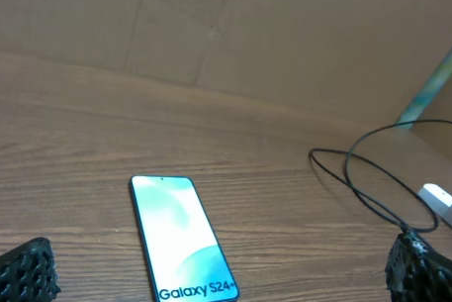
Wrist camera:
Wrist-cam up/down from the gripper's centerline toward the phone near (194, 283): down
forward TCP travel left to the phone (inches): 5
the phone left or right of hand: left
